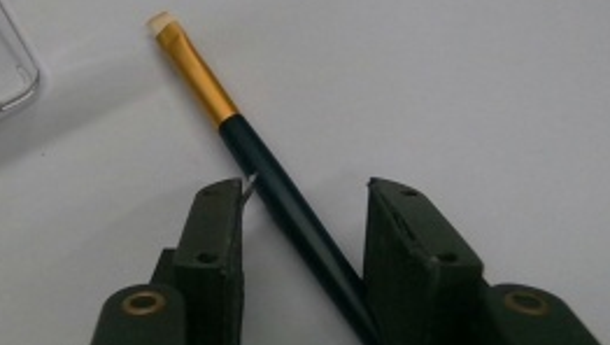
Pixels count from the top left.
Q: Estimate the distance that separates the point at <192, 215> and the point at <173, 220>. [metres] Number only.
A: 0.031
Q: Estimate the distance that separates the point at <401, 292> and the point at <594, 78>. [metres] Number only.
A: 0.098
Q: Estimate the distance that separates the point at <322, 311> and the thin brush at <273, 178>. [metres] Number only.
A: 0.031
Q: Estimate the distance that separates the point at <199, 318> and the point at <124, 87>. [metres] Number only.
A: 0.079
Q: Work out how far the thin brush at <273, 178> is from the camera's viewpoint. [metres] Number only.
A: 0.114
